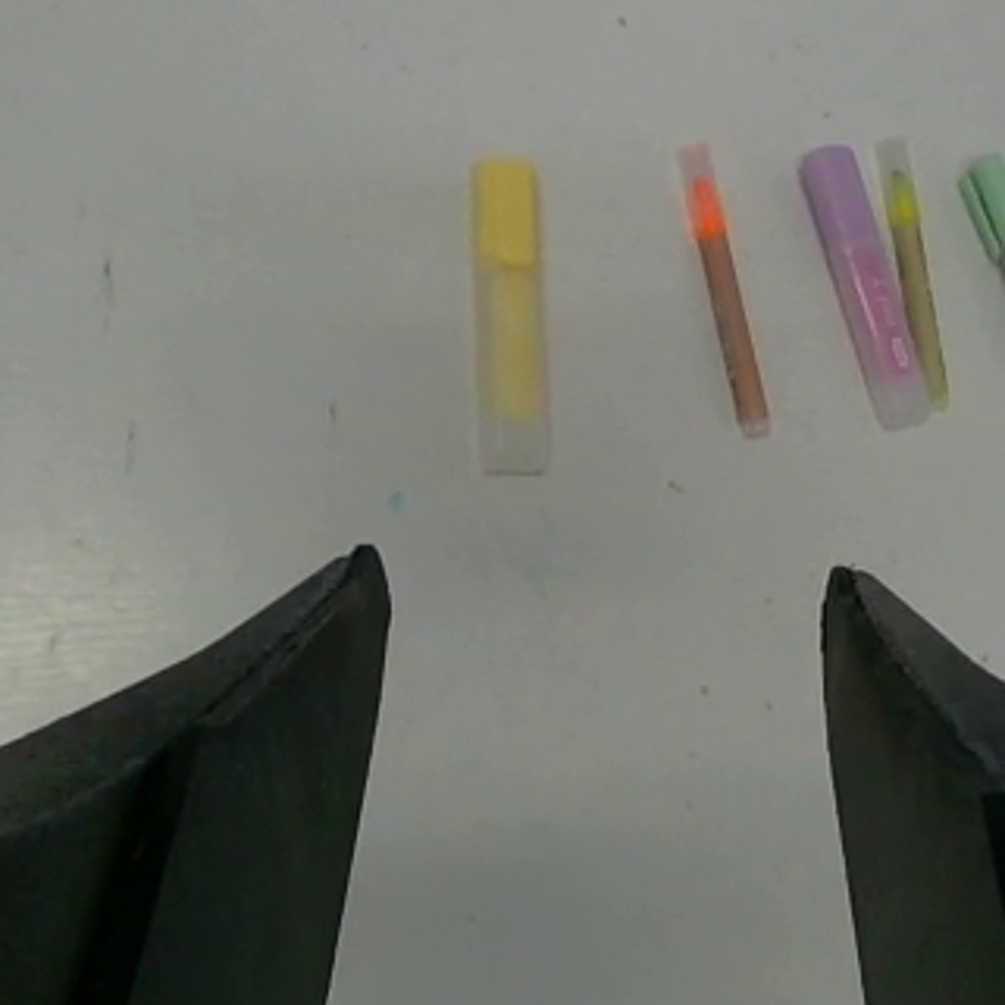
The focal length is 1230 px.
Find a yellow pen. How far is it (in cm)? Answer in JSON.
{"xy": [505, 180], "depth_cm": 46.0}
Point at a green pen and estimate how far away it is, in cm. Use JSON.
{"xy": [990, 195], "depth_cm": 53.4}
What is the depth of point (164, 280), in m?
0.41
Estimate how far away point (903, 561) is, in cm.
49.0
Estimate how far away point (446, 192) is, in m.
0.46
